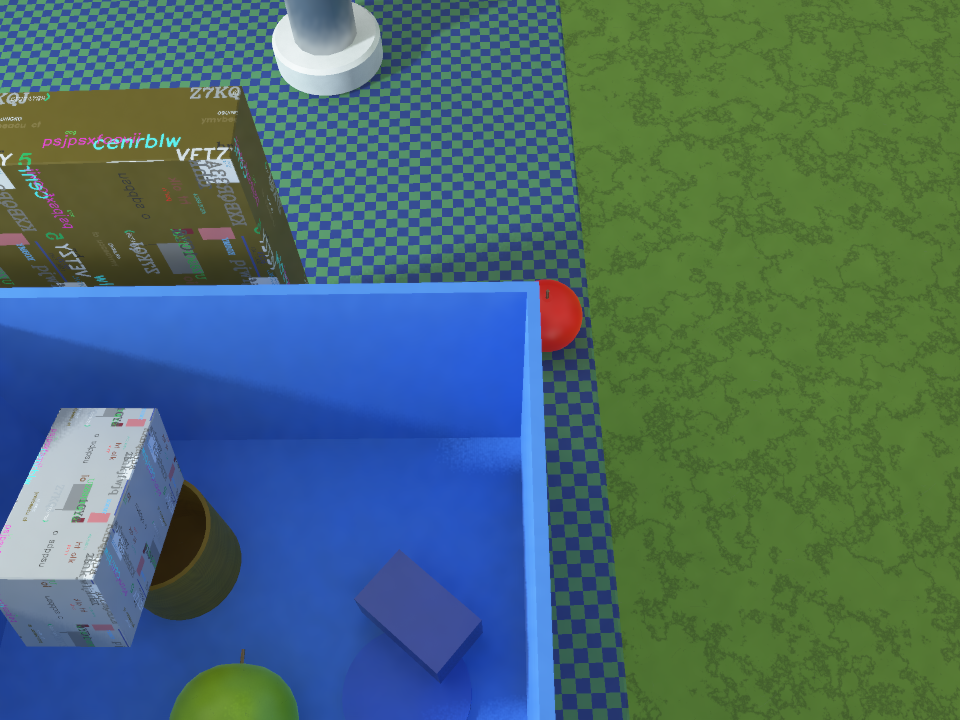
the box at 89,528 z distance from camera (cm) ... 51.7
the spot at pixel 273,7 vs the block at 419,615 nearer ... block at 419,615
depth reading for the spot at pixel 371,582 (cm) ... 63.8
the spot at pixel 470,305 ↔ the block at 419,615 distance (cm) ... 22.3
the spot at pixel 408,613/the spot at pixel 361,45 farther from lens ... spot at pixel 361,45
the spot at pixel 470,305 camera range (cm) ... 56.0
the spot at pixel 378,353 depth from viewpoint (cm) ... 61.3
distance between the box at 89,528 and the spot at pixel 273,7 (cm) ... 67.4
